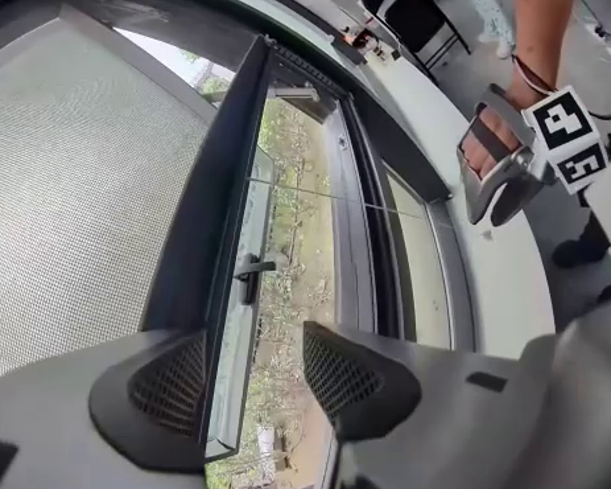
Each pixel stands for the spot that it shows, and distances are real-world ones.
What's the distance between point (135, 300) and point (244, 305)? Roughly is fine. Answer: About 24cm, straight-line.
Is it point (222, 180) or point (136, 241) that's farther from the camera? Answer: point (136, 241)
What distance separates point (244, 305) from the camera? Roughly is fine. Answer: 44cm.
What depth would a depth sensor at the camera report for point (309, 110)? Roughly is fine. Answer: I'd say 49cm.
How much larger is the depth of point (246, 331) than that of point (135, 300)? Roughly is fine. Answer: Looks like 17cm.
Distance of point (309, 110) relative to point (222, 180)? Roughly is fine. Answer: Just about 49cm.
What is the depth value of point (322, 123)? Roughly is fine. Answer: Looks like 53cm.
